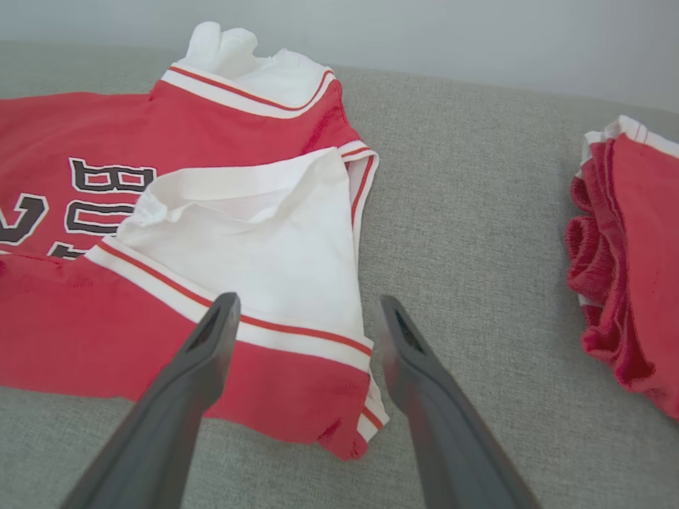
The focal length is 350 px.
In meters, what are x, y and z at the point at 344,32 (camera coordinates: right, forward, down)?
(0.007, 0.442, -0.285)

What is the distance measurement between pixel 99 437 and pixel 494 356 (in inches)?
8.29

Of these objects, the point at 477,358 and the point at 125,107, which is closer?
the point at 477,358

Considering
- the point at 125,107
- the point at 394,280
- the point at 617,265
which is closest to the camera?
the point at 617,265

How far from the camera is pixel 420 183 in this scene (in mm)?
235

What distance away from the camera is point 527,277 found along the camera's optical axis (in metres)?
0.21

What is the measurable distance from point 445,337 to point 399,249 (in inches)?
2.20

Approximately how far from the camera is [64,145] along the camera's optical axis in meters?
0.24

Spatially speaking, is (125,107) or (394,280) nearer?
(394,280)

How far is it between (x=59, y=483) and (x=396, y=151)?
27.9cm

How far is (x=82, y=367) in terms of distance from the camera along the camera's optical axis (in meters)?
0.17

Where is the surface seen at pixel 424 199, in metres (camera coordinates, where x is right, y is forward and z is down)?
(0.055, 0.229, -0.036)

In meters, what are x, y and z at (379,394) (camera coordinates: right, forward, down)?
(0.019, 0.172, 0.069)

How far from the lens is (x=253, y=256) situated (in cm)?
19.0

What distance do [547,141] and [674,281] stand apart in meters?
0.14

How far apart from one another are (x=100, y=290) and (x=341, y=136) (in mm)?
172

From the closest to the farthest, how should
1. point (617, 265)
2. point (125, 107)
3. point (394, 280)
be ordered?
1. point (617, 265)
2. point (394, 280)
3. point (125, 107)

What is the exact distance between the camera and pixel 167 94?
0.25 m

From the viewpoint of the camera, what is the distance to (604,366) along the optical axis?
0.616 ft

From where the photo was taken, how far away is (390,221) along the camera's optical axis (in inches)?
8.66

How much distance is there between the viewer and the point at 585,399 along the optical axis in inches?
7.14

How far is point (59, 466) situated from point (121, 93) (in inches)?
11.17

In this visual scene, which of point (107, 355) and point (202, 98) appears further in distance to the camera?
point (202, 98)
